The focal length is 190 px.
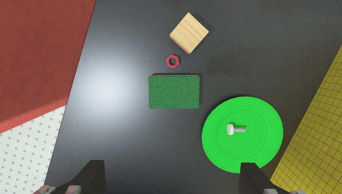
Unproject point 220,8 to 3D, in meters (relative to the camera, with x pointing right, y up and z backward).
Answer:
(0.104, 0.185, -0.407)

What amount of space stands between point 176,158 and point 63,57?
2.515 ft

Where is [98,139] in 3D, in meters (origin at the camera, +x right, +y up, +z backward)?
(-0.174, -0.101, -0.464)

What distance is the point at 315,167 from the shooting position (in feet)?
1.995

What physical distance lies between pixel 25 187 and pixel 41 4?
1207 mm

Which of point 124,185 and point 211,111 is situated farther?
point 124,185

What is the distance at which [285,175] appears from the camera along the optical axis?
712 millimetres

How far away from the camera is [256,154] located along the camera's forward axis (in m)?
0.463

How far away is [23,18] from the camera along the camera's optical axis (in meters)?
0.612

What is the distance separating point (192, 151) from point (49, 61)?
0.726m

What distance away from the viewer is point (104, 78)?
0.436m

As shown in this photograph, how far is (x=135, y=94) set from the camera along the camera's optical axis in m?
0.443

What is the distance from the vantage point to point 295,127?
0.458 meters

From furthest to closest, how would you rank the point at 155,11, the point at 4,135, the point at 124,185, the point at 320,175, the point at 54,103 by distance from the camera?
1. the point at 4,135
2. the point at 54,103
3. the point at 320,175
4. the point at 124,185
5. the point at 155,11

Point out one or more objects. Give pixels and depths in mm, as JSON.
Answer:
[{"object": "cube", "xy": [188, 33], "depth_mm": 367}, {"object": "bolt", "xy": [235, 129], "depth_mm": 438}, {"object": "sponge", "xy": [174, 92], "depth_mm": 414}, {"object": "nut", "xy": [175, 65], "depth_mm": 416}, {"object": "plate", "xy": [242, 144], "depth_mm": 462}]

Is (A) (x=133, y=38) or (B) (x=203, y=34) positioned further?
(A) (x=133, y=38)

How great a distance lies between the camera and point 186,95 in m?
0.415

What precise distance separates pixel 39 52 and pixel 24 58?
0.078 m
